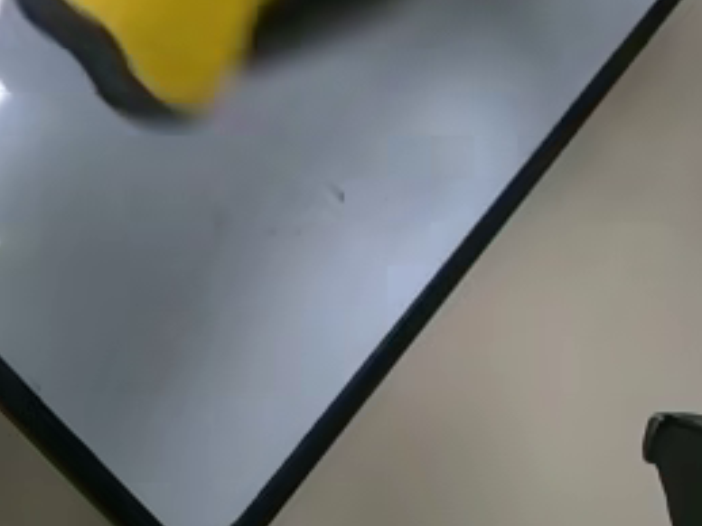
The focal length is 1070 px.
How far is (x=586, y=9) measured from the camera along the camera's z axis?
9.13 inches

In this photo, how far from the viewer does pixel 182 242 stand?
6.72 inches

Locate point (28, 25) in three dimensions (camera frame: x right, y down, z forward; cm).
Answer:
(-5.0, -3.7, 16.3)

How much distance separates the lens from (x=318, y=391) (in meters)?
0.178

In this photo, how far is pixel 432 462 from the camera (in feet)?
0.614

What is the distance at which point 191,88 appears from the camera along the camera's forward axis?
15.2 centimetres

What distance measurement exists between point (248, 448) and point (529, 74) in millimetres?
97

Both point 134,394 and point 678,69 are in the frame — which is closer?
point 134,394

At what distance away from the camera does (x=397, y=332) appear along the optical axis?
0.619ft

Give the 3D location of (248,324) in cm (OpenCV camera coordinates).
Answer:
(-1.7, 1.0, 17.4)

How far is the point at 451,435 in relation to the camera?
7.51 inches

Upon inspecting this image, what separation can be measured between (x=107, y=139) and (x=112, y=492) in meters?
0.055

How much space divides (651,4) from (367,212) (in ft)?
0.303

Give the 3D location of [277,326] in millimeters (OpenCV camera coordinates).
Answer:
(-12, 11, 177)

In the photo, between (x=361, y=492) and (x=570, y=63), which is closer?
(x=361, y=492)

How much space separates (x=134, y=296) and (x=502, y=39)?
95mm

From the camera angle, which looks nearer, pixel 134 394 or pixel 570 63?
pixel 134 394

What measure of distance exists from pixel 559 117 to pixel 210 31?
90 millimetres

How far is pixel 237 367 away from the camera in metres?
0.171

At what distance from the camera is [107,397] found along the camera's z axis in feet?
0.519
